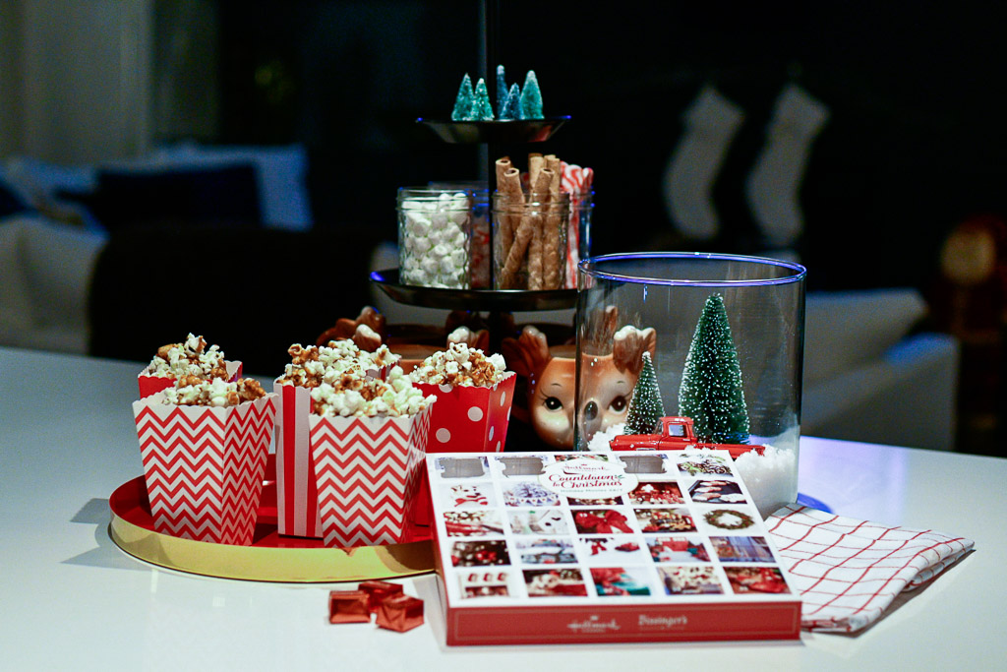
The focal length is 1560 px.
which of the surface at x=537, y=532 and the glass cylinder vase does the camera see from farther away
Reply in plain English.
Looks like the glass cylinder vase.
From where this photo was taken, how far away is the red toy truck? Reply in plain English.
1.49 meters from the camera.
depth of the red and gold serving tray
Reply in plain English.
Estimated at 1.37 meters.
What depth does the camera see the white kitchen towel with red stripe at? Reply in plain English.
The depth is 1.40 meters.
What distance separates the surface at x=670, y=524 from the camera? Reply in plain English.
Roughly 1.30 meters.
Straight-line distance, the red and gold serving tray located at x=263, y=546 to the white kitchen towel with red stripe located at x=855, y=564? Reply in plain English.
approx 0.53 meters
